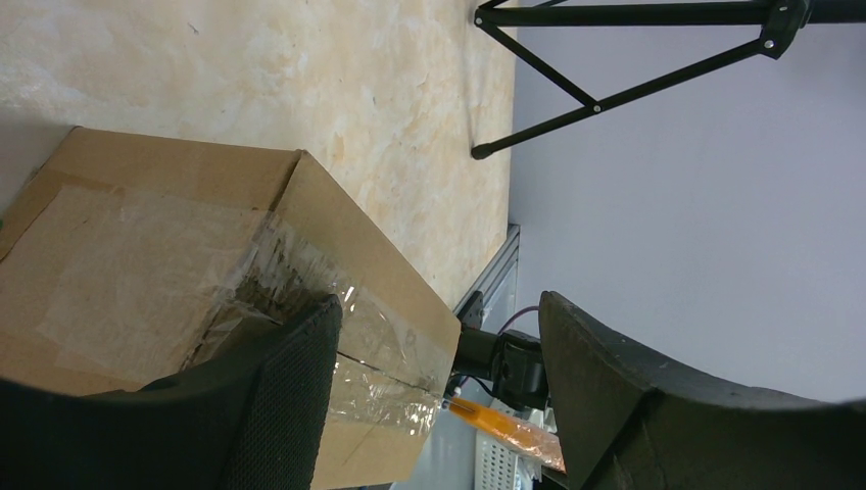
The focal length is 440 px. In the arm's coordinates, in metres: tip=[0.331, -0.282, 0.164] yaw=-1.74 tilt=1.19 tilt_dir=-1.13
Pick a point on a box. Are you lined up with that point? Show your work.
Box: pixel (170, 235)
Where the gripper would land, going straight down: (363, 285)
Offset right in the picture ≈ -0.047 m
Offset up in the picture ≈ 0.027 m
Picture right, in the arm's axes = (cos(yaw), sin(yaw)) = (cos(-1.74), sin(-1.74)) = (-0.168, -0.986)
Picture up, in the arm's axes = (-sin(yaw), cos(yaw)) = (0.986, -0.168)
Move = offset right × picture right + offset up × picture up = -0.047 × (-0.168, -0.986) + 0.027 × (0.986, -0.168) = (0.035, 0.042) m
Target = tip + move = (0.331, -0.282) + (0.035, 0.042) = (0.366, -0.240) m
Length of the move = √(0.035² + 0.042²) = 0.055 m
Lined up (within 0.02 m)? 0.055 ≥ 0.02, so no
